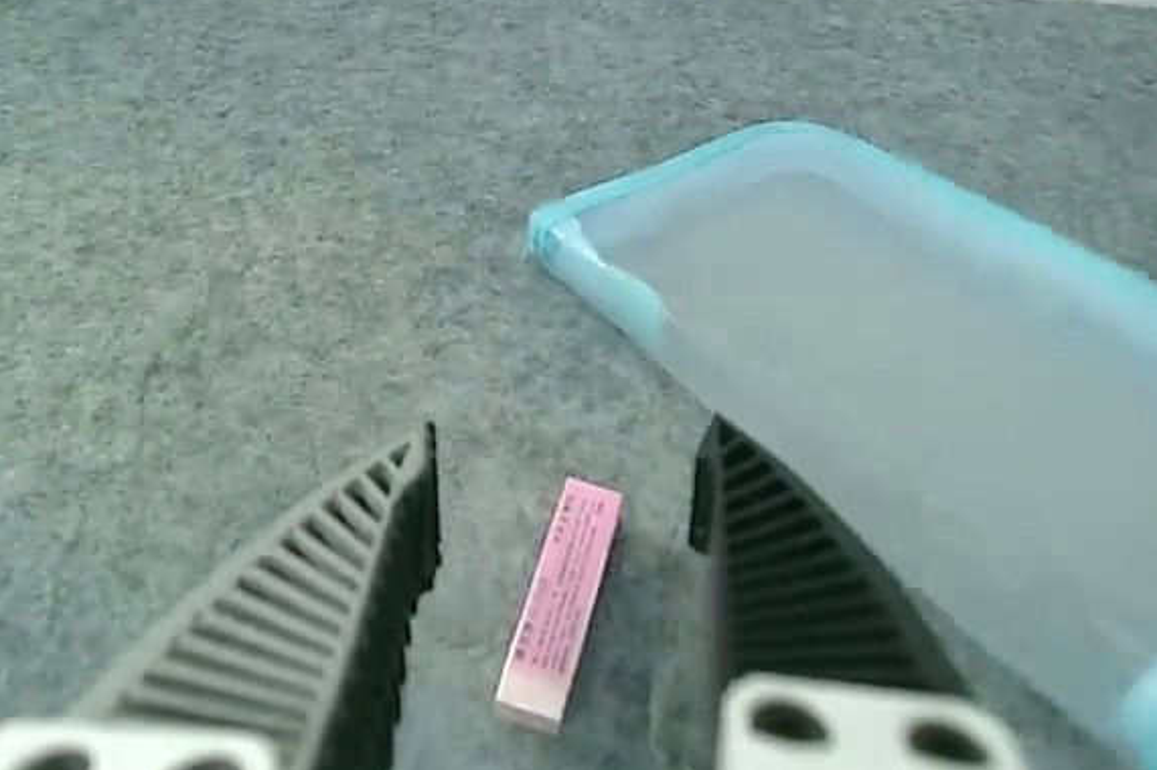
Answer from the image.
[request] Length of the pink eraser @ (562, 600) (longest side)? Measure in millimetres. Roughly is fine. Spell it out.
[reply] Fifty-five millimetres.
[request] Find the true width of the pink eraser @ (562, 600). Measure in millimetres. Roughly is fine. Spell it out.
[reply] Fifteen millimetres.
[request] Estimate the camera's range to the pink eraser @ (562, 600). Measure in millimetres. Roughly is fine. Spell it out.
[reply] Two hundred eight millimetres.
